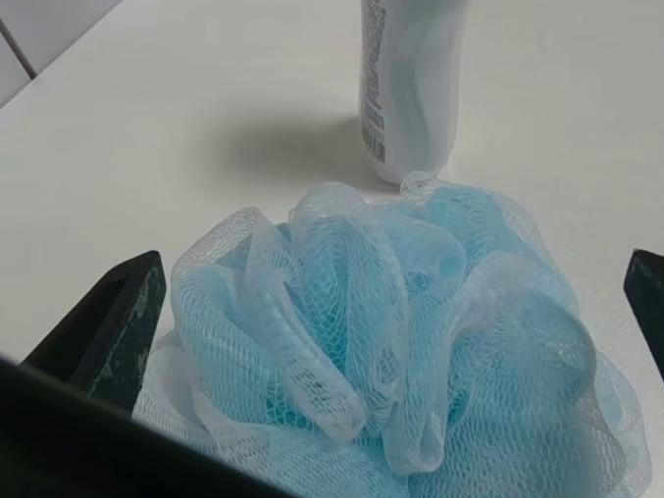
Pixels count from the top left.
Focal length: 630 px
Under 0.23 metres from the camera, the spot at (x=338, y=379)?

yes

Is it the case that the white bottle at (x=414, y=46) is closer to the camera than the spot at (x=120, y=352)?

no

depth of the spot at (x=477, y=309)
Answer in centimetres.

Close to 14.1 centimetres.

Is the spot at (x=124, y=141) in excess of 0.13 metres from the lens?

yes

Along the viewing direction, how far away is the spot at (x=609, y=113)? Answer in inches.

Looks like 11.9 inches.

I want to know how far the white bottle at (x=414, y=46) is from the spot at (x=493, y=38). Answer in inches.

My estimate is 4.8 inches.

